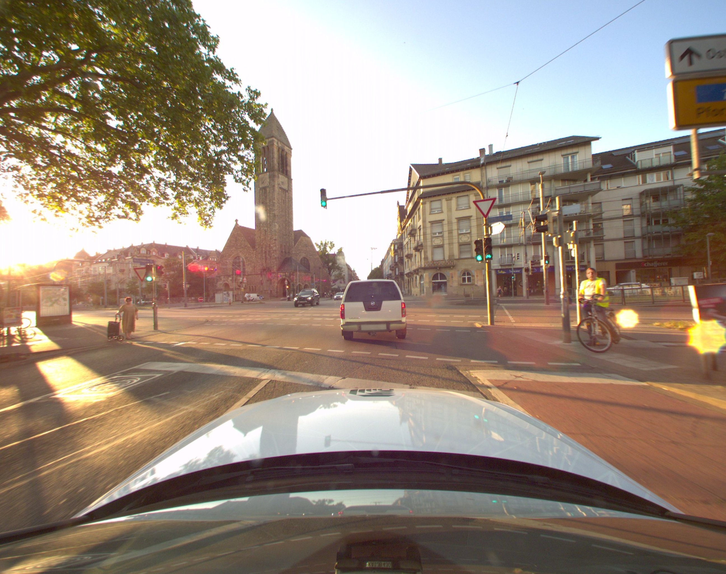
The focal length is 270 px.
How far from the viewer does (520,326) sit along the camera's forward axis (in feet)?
29.8

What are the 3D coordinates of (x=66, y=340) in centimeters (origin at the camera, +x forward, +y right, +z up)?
(1065, -1182, -213)

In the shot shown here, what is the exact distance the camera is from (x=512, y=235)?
1454 inches

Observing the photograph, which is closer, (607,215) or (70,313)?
(70,313)

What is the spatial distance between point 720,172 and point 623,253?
140 feet

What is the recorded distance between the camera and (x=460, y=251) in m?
39.7

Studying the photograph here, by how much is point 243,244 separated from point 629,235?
76.9m

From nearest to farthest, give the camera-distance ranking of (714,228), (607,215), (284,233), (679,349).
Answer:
1. (679,349)
2. (714,228)
3. (607,215)
4. (284,233)

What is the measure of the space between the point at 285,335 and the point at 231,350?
2.07 metres

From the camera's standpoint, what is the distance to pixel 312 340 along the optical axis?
798 centimetres

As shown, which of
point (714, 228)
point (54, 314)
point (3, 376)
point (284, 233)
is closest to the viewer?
point (3, 376)

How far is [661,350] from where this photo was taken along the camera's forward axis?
5.12 meters

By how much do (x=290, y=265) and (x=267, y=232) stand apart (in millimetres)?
10758

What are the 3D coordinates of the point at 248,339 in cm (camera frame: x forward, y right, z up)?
(872, -385, -171)

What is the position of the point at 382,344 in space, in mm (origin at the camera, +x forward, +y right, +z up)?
(7029, 374, -1495)

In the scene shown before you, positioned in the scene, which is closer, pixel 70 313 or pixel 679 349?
pixel 679 349

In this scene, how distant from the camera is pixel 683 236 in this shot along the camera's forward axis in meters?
32.8

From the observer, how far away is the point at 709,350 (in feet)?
13.3

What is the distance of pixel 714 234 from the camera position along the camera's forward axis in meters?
26.9

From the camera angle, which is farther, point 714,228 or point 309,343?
point 714,228

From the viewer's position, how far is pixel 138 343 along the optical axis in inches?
373

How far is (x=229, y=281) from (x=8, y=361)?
67510 mm

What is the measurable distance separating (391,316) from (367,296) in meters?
0.81
